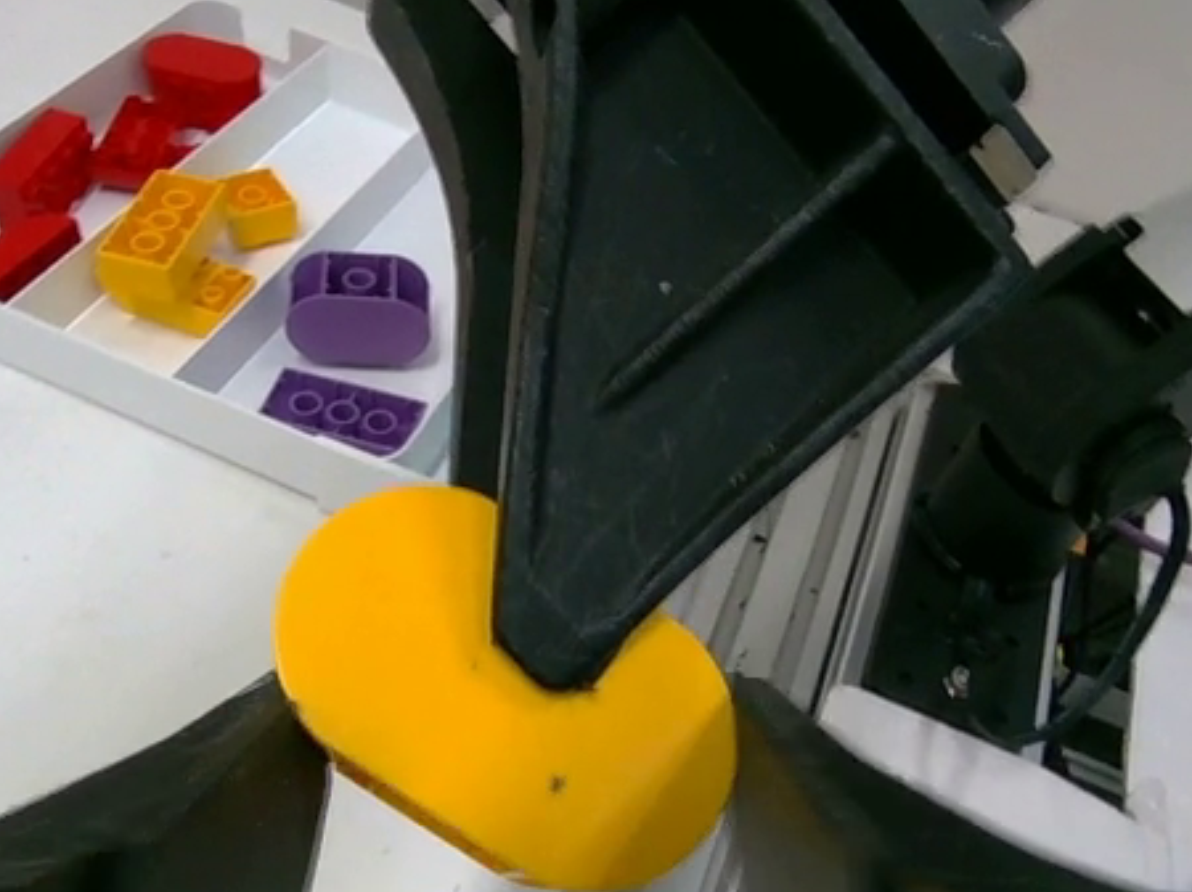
To bring the white tray located at (329,123) to the horizontal middle of the image, push it to the right.
the on-screen vertical direction for getting the purple lego located at (358,313) to the white tray located at (329,123) is up
For the yellow brick located at (258,199) to end up where the purple lego located at (358,313) is, the camera-frame move is 0.060 metres to the right, 0.069 metres down and 0.053 metres back.
